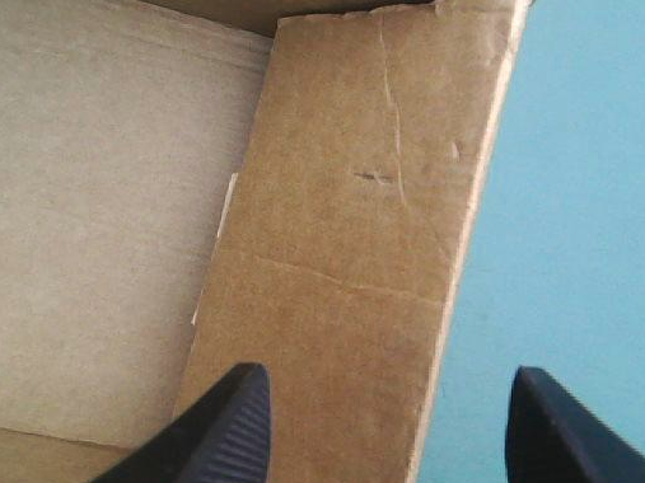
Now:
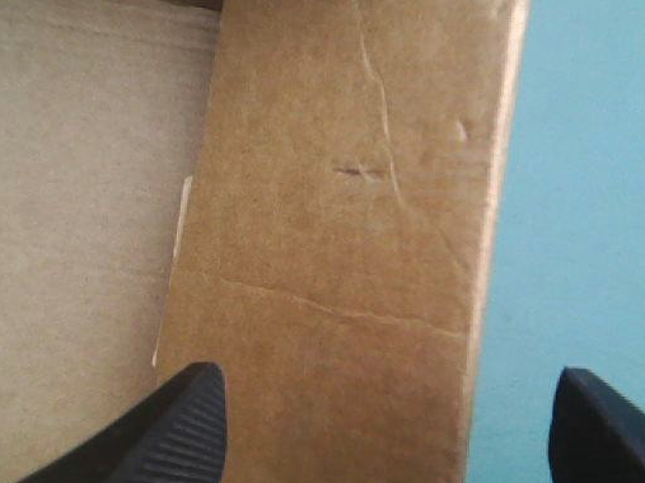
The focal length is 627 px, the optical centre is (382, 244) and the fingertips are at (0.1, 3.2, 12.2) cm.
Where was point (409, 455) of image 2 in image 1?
[391, 390]
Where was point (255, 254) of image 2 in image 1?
[284, 238]
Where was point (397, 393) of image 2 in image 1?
[387, 345]
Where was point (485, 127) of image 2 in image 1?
[473, 149]
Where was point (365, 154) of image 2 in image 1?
[380, 163]
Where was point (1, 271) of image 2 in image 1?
[63, 238]
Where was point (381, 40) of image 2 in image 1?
[400, 75]
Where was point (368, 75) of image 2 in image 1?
[387, 102]
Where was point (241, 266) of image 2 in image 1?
[272, 246]
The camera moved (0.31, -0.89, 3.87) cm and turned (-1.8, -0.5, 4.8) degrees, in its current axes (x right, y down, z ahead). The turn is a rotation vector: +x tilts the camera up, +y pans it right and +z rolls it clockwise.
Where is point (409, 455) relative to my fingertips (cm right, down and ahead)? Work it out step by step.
In image 1: (391, 390)
Lens distortion: small
Corrected for the turn = (391, 390) rotated by (1.8, 0.5, -4.8) degrees = (408, 368)
Shift in y = 368 - 455 = -87 px
Pixels from centre = 368 - 244 = 124 px
Depth = (focal length × move down - pixels from centre × move ahead) / shift = (627 × (-0.89) - 124 × 3.87) / (-87) = (-558.03 - 479.88) / (-87) = -1037.91 / (-87) = 11.9 cm
Right of the camera = (x - centre x) × depth / focal length = (409 - 382) × 11.9 / 627 = 0.5 cm
Down from the camera = (y - centre y) × depth / focal length = (455 - 244) × 11.9 / 627 = 4.0 cm
From the fingertips = (right, down, depth) - fingertips = (0.5, 4.0, 11.9) - (0.1, 3.2, 12.2) = (0.4, 0.8, -0.3) cm
Is that point where the fingertips would close? yes
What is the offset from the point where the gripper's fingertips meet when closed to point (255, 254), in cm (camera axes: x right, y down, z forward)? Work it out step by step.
In image 1: (284, 238)
Lens distortion: small
Corrected for the turn = (284, 238) rotated by (1.8, 0.5, -4.8) degrees = (289, 226)
Shift in x = 289 - 255 = 34 px
Pixels from centre = 289 - 382 = -93 px
Depth = (focal length × move right - pixels from centre × move ahead) / shift = (627 × 0.31 - (-93) × 3.87) / 34 = (194.37 - (-359.91)) / 34 = 554.28 / 34 = 16.3 cm
Right of the camera = (x - centre x) × depth / focal length = (255 - 382) × 16.3 / 627 = -3.3 cm
Down from the camera = (y - centre y) × depth / focal length = (254 - 244) × 16.3 / 627 = 0.3 cm
From the fingertips = (right, down, depth) - fingertips = (-3.3, 0.3, 16.3) - (0.1, 3.2, 12.2) = (-3.4, -2.9, 4.1) cm
Is that point where the fingertips would close? no
